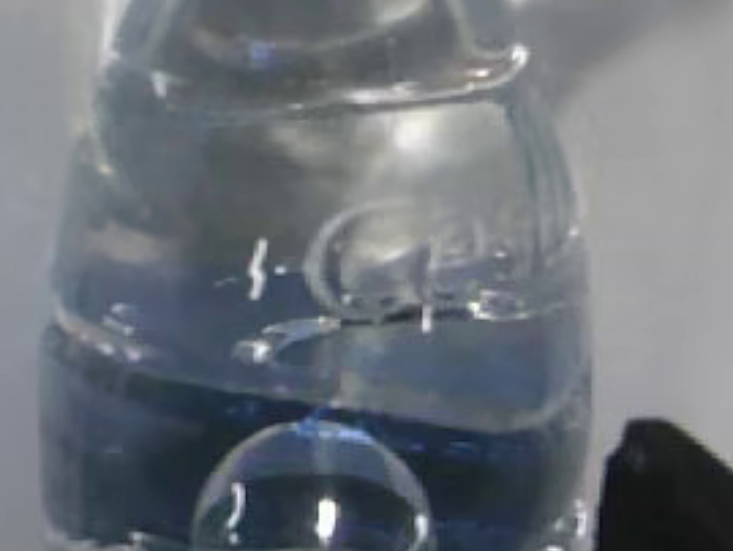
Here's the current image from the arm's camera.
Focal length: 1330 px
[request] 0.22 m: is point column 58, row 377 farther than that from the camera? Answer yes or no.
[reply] no
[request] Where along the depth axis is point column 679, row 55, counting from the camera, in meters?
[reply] roughly 0.165 m
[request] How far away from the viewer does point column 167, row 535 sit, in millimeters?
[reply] roughly 130 mm
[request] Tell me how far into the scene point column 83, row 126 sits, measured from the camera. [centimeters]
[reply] roughly 16.9 cm
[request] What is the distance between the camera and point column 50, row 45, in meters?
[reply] roughly 0.164 m
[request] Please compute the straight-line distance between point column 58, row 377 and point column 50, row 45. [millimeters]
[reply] roughly 47 mm
